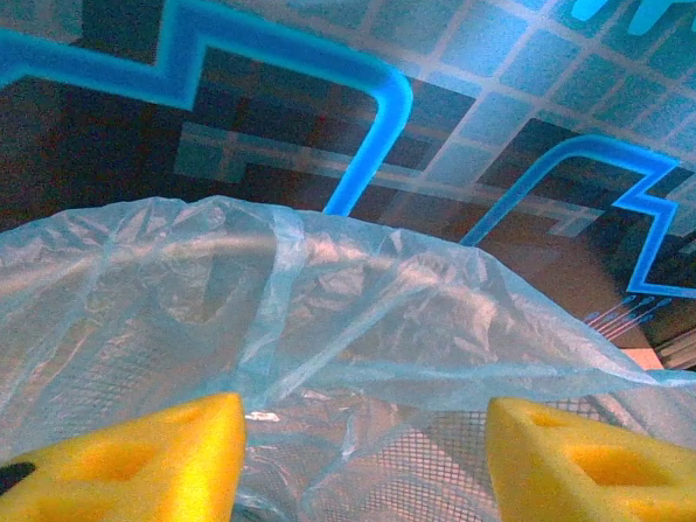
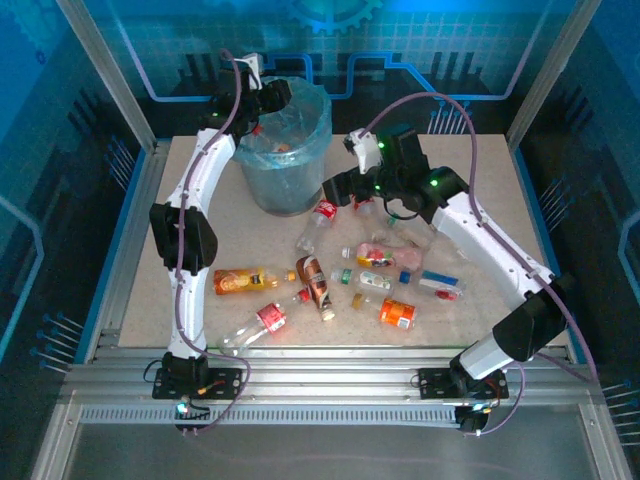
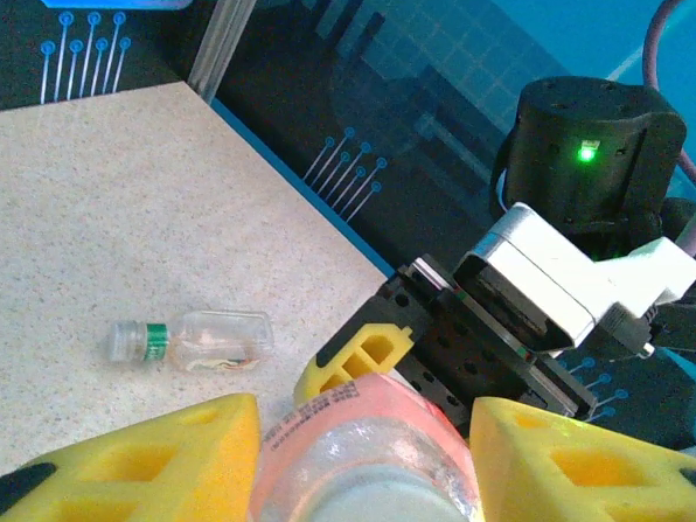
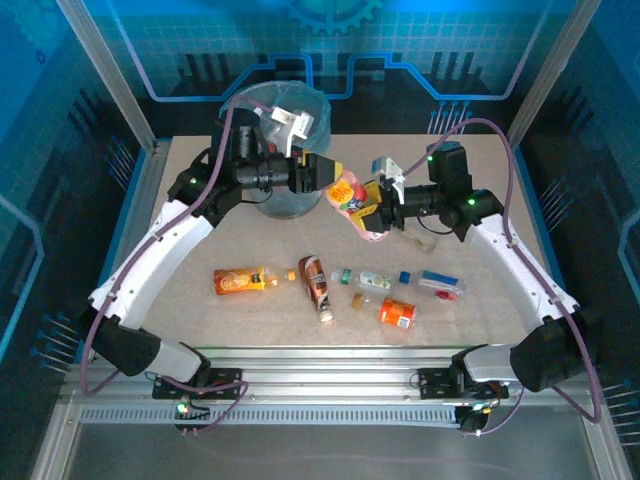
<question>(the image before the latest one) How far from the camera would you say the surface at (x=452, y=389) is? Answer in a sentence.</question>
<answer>Along the camera's viewing axis, the surface at (x=452, y=389) is 8.4 inches out.</answer>
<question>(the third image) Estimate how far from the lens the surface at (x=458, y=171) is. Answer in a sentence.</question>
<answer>The distance from the camera to the surface at (x=458, y=171) is 27.0 inches.</answer>
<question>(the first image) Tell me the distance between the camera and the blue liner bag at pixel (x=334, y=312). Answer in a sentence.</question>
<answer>The depth of the blue liner bag at pixel (x=334, y=312) is 5.1 inches.</answer>
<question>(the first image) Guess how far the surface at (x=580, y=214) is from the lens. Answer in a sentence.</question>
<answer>The surface at (x=580, y=214) is at a depth of 13.4 inches.</answer>
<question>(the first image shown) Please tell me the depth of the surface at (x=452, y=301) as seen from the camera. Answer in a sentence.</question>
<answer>The depth of the surface at (x=452, y=301) is 5.2 inches.</answer>
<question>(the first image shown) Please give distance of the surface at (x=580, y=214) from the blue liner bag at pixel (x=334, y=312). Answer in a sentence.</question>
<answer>distance from the surface at (x=580, y=214) to the blue liner bag at pixel (x=334, y=312) is roughly 11.2 inches</answer>
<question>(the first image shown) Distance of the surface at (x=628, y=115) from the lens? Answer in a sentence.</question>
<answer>The surface at (x=628, y=115) has a depth from the camera of 10.3 inches.</answer>
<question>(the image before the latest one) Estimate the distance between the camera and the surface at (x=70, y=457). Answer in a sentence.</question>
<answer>The distance between the lens and the surface at (x=70, y=457) is 2.6 inches.</answer>
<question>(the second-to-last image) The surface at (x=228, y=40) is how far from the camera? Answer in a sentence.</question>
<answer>Seen from the camera, the surface at (x=228, y=40) lies at a depth of 29.8 inches.</answer>
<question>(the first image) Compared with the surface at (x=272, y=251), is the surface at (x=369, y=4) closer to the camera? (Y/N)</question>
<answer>N</answer>
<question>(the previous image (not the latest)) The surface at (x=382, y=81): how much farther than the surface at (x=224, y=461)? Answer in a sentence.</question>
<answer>With the surface at (x=224, y=461) set to zero depth, the surface at (x=382, y=81) sits at 23.9 inches.</answer>
